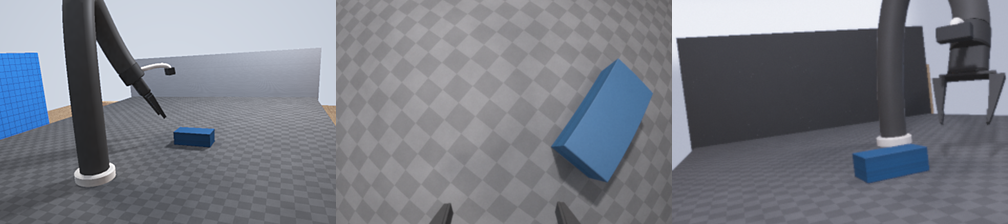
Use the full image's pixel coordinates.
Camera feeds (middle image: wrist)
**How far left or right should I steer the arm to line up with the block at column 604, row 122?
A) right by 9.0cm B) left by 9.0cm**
A

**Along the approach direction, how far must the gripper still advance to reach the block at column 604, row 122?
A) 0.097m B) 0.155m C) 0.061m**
C

